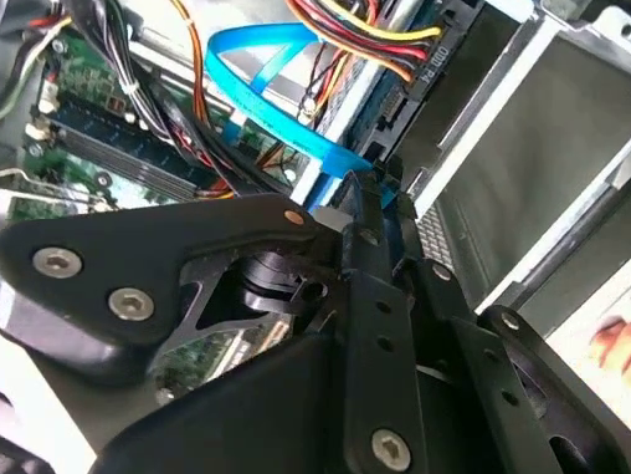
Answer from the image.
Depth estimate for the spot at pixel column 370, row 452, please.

0.06 m.

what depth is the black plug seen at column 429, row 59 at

It's 0.14 m away.

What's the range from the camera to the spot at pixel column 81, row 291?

That's 0.07 m.

